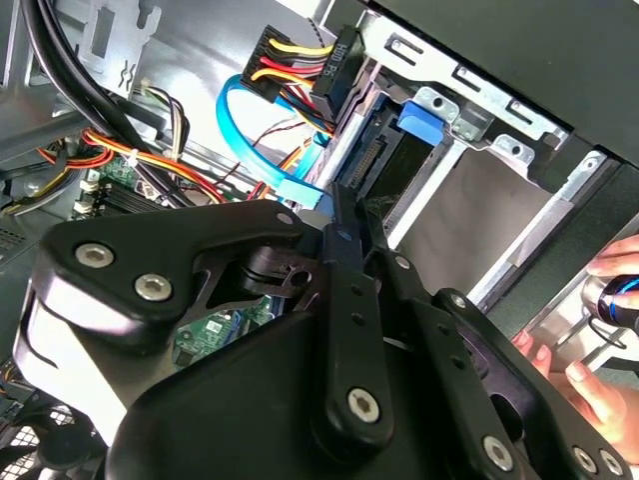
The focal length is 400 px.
depth diff the motherboard at x=205, y=335 - point x=476, y=408	307 mm.
